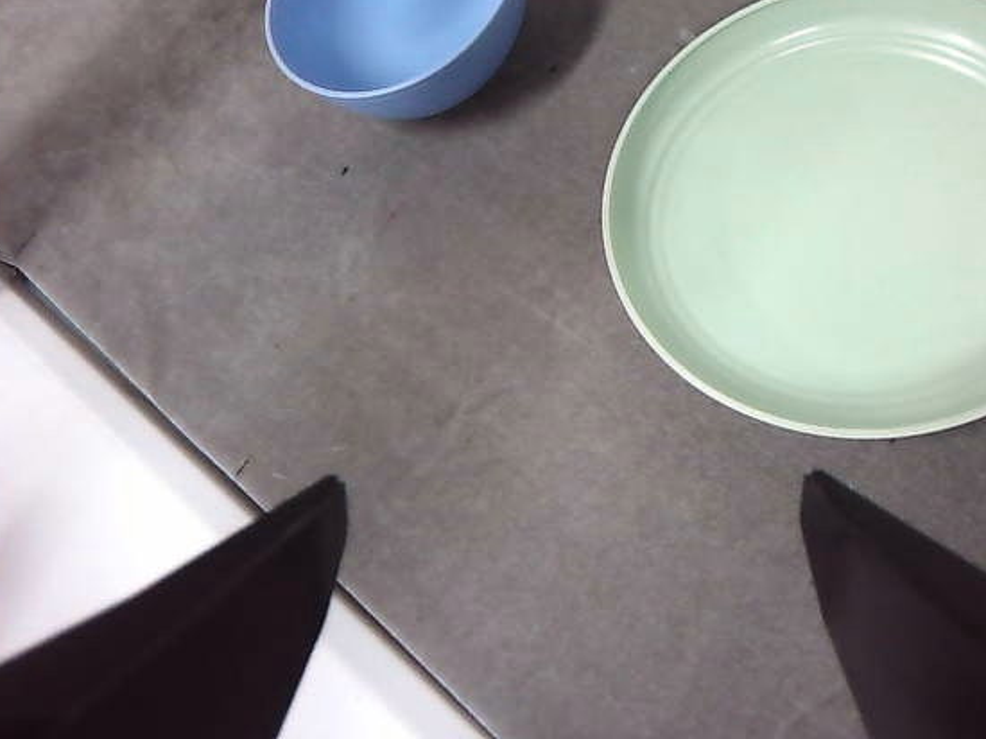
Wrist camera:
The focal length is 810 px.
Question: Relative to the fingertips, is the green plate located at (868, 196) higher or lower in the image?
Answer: higher

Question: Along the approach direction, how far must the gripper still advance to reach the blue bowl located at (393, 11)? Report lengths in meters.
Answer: around 0.37 m

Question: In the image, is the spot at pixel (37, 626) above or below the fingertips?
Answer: below

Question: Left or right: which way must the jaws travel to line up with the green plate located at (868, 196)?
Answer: right

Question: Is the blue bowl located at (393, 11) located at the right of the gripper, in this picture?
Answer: no

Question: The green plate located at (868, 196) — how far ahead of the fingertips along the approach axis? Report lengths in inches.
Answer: around 9 in

